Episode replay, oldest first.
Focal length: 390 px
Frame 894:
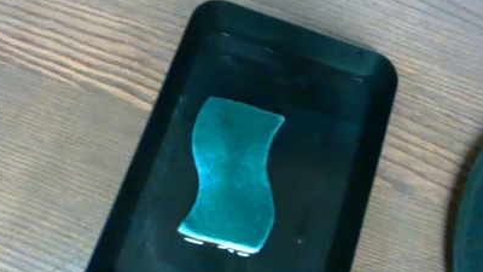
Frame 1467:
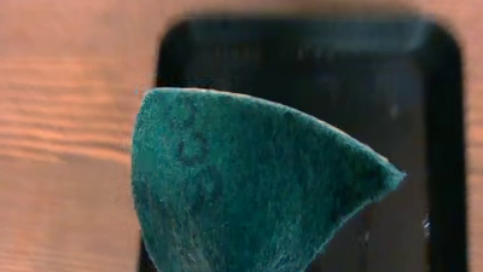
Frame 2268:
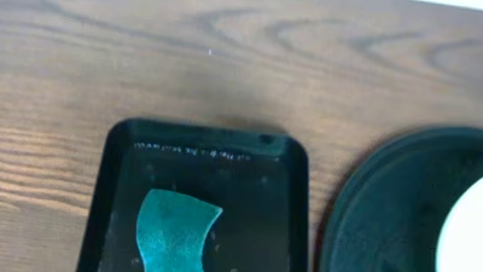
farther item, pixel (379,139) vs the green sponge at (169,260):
pixel (379,139)
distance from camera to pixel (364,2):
53.1 centimeters
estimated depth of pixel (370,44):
49.8 centimeters
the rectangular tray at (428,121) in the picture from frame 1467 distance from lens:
26.2 centimeters
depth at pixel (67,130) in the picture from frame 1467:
29.0 centimeters
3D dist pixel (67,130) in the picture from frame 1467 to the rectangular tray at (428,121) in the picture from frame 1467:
25.5 centimeters
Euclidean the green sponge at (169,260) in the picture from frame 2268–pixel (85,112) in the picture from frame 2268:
18.7 centimeters
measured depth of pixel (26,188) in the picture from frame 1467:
28.3 centimeters
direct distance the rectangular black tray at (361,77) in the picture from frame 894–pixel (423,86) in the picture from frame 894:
6.4 centimeters
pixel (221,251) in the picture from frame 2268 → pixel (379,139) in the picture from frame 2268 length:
21.4 centimeters
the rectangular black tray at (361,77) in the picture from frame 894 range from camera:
37.0 centimeters
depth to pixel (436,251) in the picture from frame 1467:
24.2 centimeters
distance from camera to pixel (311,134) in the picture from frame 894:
35.6 centimeters
